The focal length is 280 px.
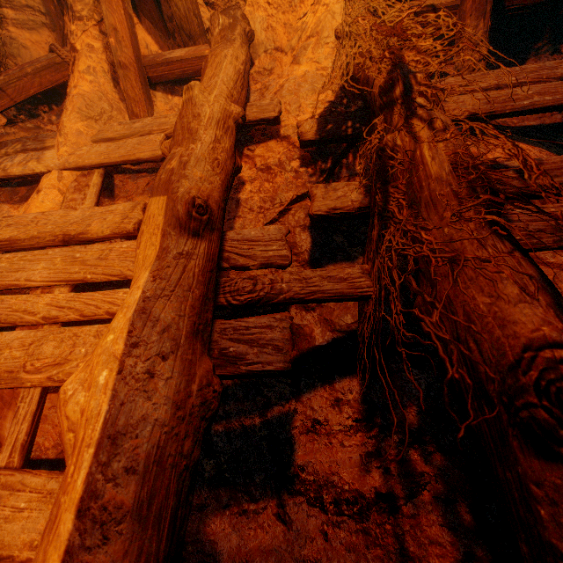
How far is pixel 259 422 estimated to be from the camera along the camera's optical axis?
4.36 ft

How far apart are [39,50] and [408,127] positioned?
332 centimetres

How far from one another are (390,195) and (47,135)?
2731 millimetres

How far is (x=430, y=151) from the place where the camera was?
1.06m

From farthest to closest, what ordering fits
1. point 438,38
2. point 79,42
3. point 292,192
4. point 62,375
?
point 438,38, point 79,42, point 292,192, point 62,375

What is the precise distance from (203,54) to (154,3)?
60 centimetres

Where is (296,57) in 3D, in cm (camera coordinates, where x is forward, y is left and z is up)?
(238, -13, 190)

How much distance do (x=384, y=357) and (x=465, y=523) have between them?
1.86ft

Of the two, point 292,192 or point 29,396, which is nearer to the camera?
point 29,396

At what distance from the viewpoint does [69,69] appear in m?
2.33

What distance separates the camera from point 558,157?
4.75 feet

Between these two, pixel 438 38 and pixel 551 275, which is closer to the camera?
pixel 551 275

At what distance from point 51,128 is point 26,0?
3.28 ft

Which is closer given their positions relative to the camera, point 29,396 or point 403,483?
point 403,483

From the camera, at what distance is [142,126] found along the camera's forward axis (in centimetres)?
215

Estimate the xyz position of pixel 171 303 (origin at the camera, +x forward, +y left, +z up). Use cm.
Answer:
(96, 37, -7)

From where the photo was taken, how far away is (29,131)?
2516 millimetres

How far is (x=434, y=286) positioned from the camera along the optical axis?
34.1 inches

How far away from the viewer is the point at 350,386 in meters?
1.24

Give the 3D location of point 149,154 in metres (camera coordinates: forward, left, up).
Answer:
(1.94, 0.91, 0.88)

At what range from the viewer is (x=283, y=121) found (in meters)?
2.12

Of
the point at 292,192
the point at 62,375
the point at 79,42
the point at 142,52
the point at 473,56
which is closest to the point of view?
the point at 62,375

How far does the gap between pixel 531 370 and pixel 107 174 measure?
2.67m
